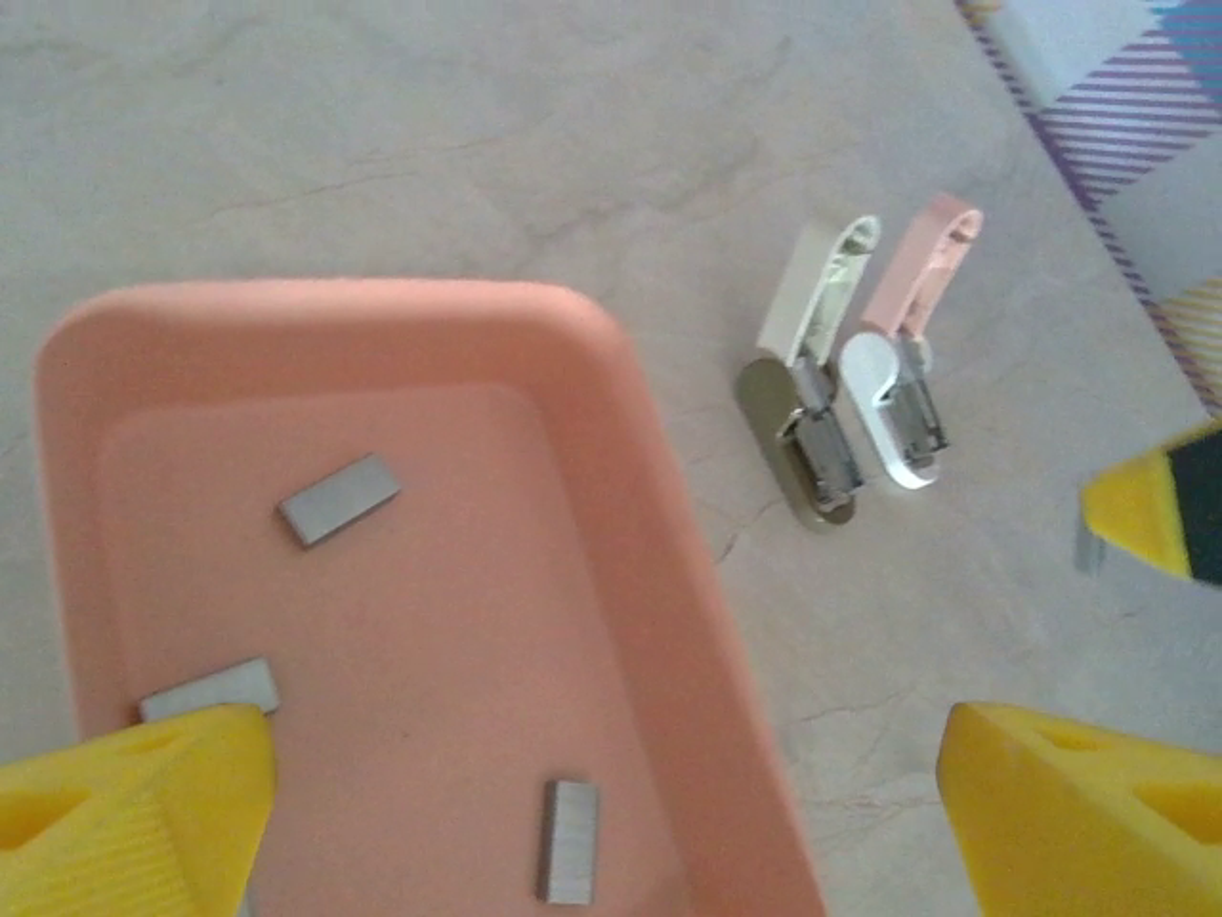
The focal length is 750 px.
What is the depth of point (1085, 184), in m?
0.582
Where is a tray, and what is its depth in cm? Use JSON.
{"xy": [659, 574], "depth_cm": 19.5}
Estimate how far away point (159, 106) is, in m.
0.206
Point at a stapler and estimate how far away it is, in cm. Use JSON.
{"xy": [869, 360], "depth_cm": 30.1}
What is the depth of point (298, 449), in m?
0.189
